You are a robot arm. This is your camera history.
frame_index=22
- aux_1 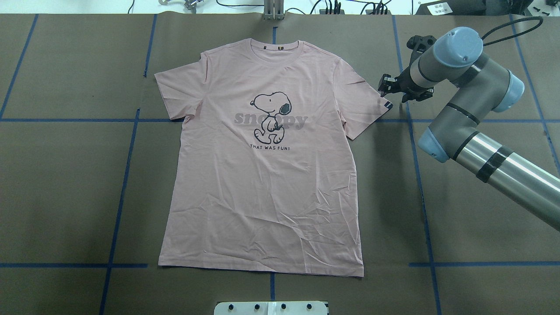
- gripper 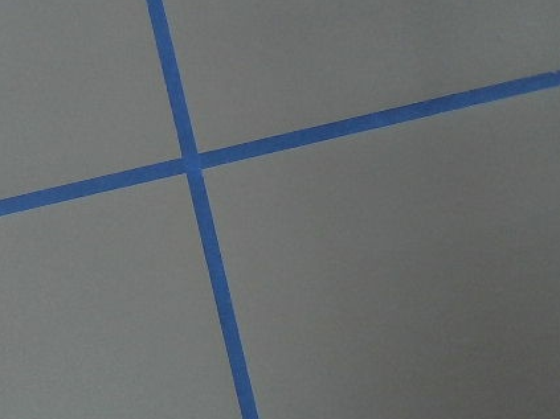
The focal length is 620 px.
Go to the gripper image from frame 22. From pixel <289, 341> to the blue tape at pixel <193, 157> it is 13 centimeters.
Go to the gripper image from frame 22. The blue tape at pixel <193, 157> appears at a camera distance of 38 centimeters.
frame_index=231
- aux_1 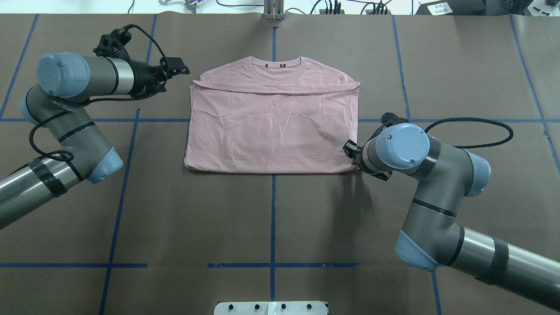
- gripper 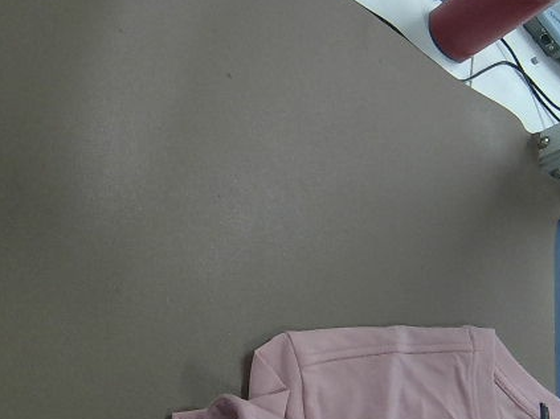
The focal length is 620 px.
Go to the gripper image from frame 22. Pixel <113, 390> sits 38 centimeters from the camera.
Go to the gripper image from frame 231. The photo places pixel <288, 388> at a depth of 28 centimeters.
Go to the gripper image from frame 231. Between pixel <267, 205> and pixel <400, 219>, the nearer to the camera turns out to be pixel <267, 205>.
